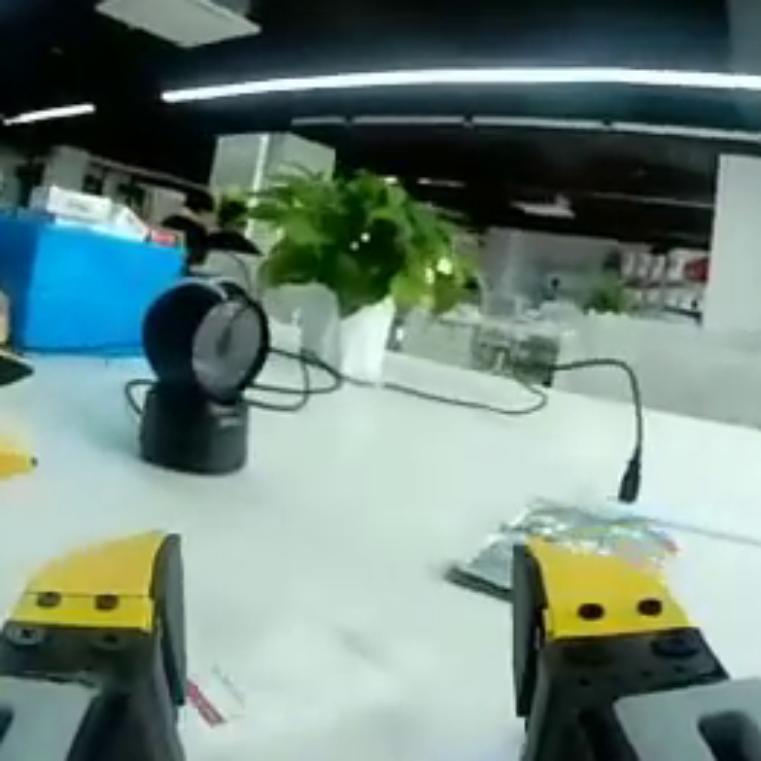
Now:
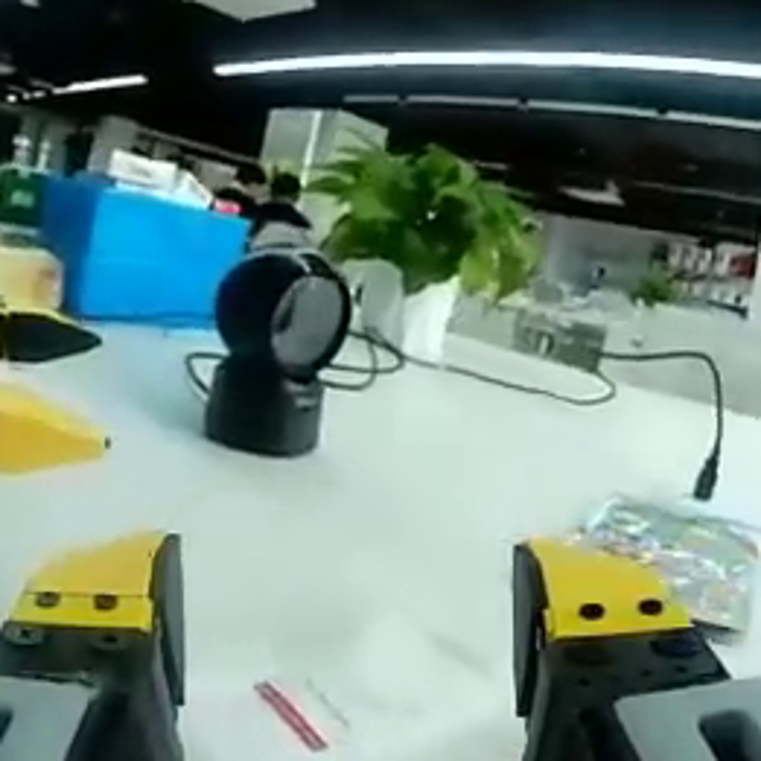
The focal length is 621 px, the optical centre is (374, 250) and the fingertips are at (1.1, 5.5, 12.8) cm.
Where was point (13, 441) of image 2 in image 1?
out of view
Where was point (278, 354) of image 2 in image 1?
[201, 378]
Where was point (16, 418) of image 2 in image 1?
out of view
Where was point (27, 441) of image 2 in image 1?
out of view
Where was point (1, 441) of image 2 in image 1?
out of view
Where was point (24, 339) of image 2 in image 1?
out of view
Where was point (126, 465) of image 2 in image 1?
[66, 485]
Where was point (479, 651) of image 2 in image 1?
[389, 646]
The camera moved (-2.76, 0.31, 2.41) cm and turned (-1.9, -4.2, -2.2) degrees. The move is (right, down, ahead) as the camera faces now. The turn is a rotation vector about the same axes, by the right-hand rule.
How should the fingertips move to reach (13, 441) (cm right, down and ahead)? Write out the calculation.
Same point in image 1: out of view, so can't triangulate
Depth by eye ~ 17.5 cm
Right of the camera ~ -12.1 cm
Down from the camera ~ 6.4 cm
From the fingertips = (right, down, depth) - fingertips = (-12.1, 6.4, 17.5) - (1.1, 5.5, 12.8) = (-13.2, 0.9, 4.7) cm
Would the fingertips close on that exact spot? no
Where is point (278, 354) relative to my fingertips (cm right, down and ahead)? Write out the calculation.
Same point in image 1: (201, 378)
Lens distortion: too large to triangulate
Depth by eye ~ 38.6 cm
Right of the camera ~ -6.1 cm
Down from the camera ~ 6.6 cm
From the fingertips = (right, down, depth) - fingertips = (-6.1, 6.6, 38.6) - (1.1, 5.5, 12.8) = (-7.2, 1.1, 25.8) cm
Would the fingertips close on that exact spot? no
